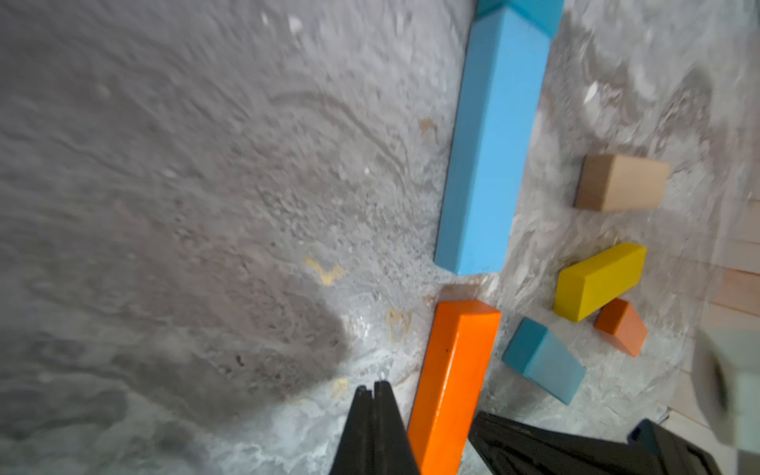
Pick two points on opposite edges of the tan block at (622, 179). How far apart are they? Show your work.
True size: about 3.0 cm
Edges: (618, 210), (626, 156)
Size in the image = sqrt((626 - 618)^2 + (210 - 156)^2) = 55 px
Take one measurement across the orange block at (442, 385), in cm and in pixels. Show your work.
True size: about 2.9 cm
Edges: (419, 380), (478, 394)
Size in the image = sqrt((478 - 419)^2 + (394 - 380)^2) = 61 px
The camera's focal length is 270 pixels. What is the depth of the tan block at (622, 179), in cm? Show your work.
Distance from the camera = focal length * true size / size in the image = 270 * 3.0 / 55 = 14.7 cm
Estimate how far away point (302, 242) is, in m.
0.085
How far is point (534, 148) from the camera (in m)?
0.130
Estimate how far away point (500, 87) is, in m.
0.092
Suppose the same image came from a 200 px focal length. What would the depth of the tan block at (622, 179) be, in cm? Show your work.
Distance from the camera = focal length * true size / size in the image = 200 * 3.0 / 55 = 10.9 cm
